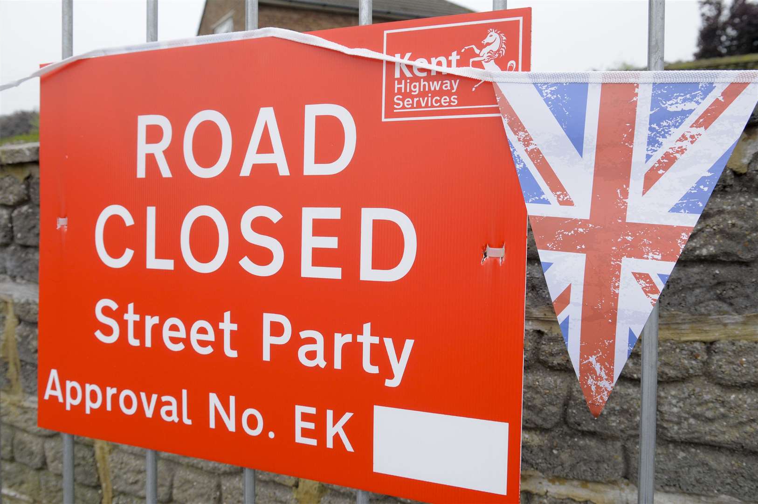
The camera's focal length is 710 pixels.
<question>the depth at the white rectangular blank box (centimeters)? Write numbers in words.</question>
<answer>Ninety-four centimetres</answer>
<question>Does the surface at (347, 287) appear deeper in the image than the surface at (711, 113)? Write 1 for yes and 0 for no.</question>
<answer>1</answer>
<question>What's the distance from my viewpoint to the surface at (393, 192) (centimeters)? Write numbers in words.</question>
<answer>Ninety-five centimetres</answer>
